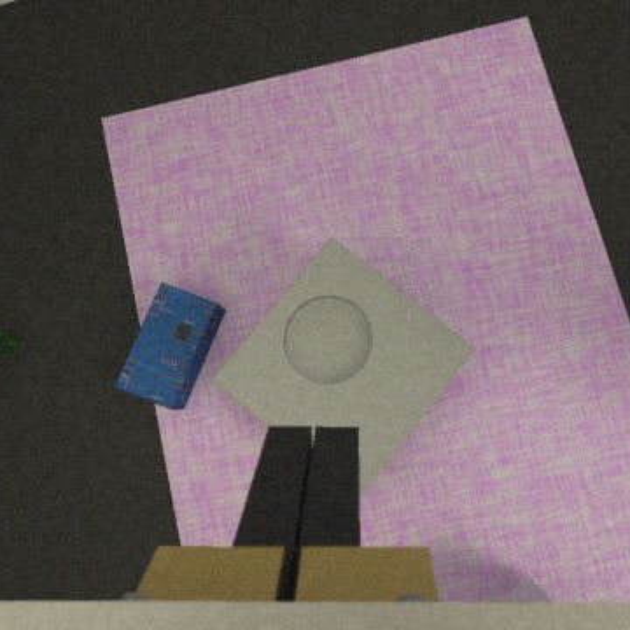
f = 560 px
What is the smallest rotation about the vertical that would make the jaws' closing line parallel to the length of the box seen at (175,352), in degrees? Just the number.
69
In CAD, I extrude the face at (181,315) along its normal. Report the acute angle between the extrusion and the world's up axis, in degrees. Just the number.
0
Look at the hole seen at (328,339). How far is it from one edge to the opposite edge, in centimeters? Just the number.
4.9
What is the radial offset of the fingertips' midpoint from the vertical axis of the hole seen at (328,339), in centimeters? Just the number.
5.0
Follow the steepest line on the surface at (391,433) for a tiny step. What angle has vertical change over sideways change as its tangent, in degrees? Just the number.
0
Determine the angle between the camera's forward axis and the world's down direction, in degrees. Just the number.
11
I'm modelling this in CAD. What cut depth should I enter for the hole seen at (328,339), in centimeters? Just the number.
0.6
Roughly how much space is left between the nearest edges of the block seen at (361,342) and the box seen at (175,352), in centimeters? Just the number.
3.0
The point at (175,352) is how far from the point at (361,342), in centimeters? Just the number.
12.7
